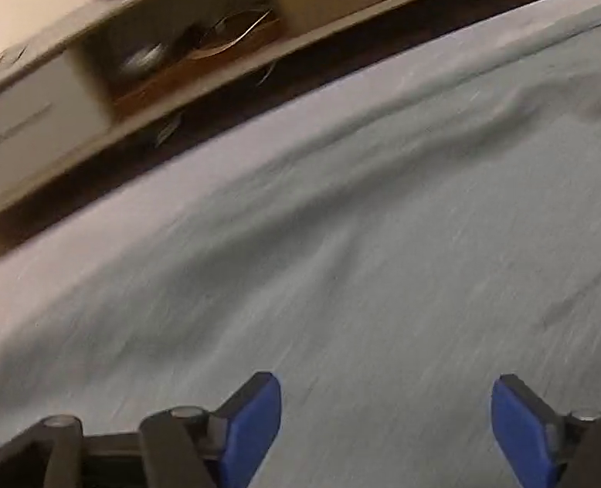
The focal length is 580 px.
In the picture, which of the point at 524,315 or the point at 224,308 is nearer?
the point at 524,315

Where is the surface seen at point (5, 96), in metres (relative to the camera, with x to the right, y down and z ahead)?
(-0.737, -0.360, 1.255)

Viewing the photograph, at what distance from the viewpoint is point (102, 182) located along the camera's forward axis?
1578mm

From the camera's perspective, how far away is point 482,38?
390 millimetres

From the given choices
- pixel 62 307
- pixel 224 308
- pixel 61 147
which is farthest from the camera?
pixel 61 147

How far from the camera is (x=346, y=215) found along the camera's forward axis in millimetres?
299

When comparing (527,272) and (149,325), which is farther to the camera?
(149,325)

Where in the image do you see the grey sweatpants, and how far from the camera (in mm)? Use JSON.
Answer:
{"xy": [382, 225], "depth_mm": 283}

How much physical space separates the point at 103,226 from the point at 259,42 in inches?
42.24

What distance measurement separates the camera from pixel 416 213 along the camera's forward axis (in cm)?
28.0

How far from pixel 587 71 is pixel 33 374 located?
15.05 inches

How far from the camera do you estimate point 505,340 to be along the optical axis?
20.8cm

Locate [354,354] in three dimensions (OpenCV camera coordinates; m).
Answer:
(0.022, 0.045, 0.233)

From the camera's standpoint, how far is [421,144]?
318 millimetres

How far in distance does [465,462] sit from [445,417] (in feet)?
0.067

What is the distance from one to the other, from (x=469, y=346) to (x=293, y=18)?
4.042 feet

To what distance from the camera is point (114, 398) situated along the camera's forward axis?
270 mm

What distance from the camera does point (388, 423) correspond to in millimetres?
203
